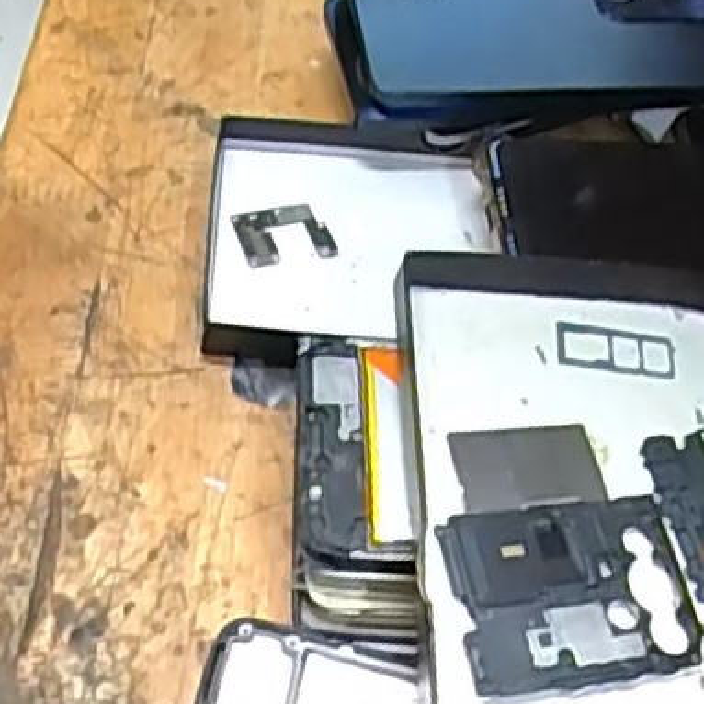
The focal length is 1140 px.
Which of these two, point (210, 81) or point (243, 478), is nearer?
point (243, 478)

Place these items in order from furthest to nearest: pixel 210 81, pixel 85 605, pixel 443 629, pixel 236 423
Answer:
pixel 210 81 → pixel 236 423 → pixel 85 605 → pixel 443 629

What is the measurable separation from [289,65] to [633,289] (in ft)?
0.603

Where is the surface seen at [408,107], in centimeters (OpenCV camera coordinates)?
(2.1, -9.0, 41.4)

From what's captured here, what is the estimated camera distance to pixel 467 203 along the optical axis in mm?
421

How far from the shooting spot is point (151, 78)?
449 millimetres

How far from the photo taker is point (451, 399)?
1.104ft

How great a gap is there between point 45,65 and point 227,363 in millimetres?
158

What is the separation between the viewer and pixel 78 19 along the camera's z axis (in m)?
0.465

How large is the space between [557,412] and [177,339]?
0.127m

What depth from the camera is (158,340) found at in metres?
0.379

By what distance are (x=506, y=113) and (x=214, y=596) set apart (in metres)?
0.206

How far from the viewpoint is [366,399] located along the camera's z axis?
0.343 metres

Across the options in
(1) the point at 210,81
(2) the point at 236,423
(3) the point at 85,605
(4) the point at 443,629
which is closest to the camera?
(4) the point at 443,629

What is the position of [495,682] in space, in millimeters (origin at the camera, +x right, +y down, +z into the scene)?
(36, 83, 296)

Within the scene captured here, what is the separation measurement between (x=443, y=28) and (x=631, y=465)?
0.194 metres

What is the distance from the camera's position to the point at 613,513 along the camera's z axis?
32.6 centimetres

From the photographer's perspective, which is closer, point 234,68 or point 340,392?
point 340,392

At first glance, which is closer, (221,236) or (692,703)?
(692,703)

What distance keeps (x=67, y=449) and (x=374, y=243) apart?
0.131m

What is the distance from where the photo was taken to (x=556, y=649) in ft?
0.990

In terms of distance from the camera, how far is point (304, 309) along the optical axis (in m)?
0.392

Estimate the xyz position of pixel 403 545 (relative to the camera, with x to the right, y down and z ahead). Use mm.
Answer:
(14, 52, 317)
